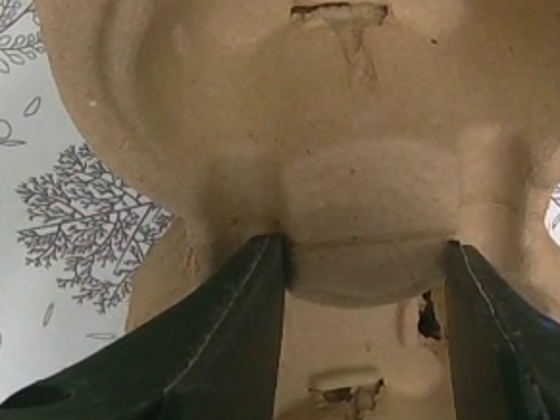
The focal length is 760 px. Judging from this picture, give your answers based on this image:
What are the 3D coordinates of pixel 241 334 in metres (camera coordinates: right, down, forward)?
(-0.005, 0.016, 0.102)

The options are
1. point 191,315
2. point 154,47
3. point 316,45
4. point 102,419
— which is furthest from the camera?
point 316,45

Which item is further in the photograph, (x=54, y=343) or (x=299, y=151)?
(x=54, y=343)

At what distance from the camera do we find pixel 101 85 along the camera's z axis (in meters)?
0.129

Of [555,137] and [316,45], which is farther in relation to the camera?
[316,45]

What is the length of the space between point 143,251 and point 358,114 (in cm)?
10.2

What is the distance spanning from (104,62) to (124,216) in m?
0.097

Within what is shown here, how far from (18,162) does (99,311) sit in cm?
5.3

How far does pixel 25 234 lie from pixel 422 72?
0.124m

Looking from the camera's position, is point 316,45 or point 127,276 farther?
point 127,276

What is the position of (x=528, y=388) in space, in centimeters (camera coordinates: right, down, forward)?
(2.6, 1.9, 7.7)

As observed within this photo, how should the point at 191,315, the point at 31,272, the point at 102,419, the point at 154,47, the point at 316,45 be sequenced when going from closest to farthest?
1. the point at 102,419
2. the point at 191,315
3. the point at 154,47
4. the point at 316,45
5. the point at 31,272

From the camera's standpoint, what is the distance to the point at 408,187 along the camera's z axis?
0.462ft

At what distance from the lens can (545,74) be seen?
13.8 cm

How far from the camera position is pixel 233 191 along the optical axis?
0.145 meters

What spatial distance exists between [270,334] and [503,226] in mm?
52

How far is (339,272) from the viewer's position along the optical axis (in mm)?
149

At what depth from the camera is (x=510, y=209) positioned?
14.4 cm

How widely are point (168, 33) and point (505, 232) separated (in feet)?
0.244

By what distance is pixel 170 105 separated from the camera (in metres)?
0.141

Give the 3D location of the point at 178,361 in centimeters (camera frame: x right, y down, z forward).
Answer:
(-1.1, 1.7, 9.0)

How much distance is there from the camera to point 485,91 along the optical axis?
0.147m

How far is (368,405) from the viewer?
20.1 cm
